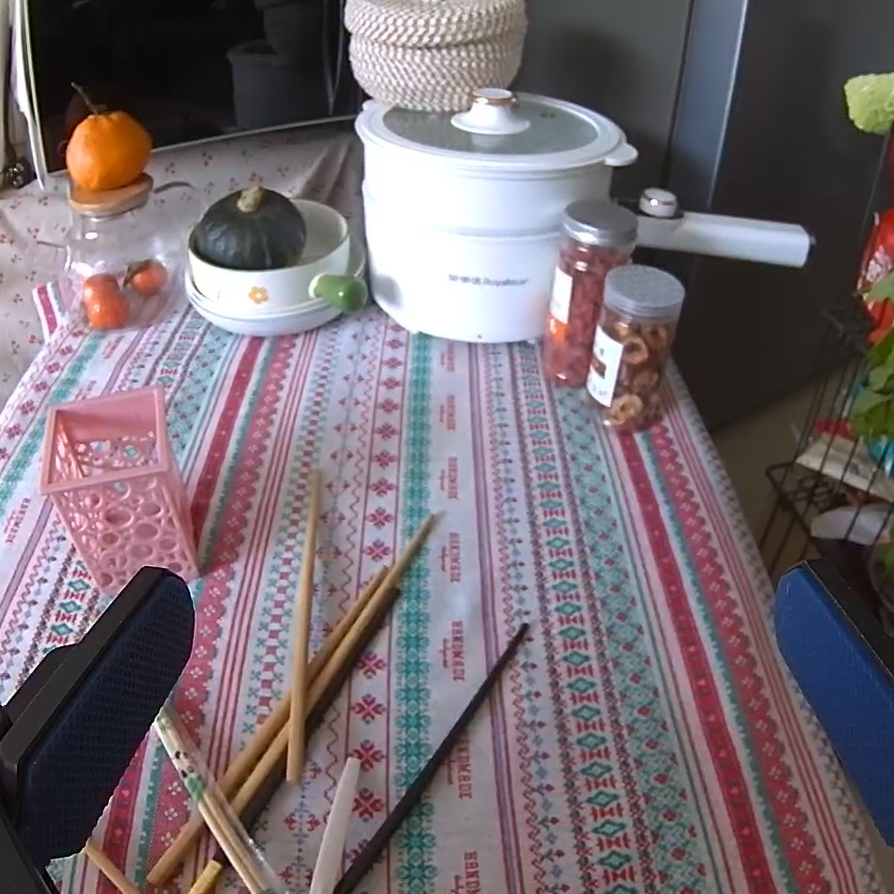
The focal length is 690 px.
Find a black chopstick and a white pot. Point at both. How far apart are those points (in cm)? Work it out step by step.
Black chopstick: at (412, 798), depth ≈ 28.8 cm
White pot: at (464, 196), depth ≈ 52.5 cm
Gap in the image plane ≈ 34.2 cm
Depth gap = 52.5 − 28.8 = 23.7 cm
Straight-line distance = √(gap in the image plane² + depth gap²) = √(34.2² + 23.7²) = 41.6 cm
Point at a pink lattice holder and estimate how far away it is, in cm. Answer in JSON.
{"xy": [112, 479], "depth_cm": 31.9}
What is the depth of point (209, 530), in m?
0.425
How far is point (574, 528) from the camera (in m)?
0.456
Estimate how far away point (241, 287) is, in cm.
56.3
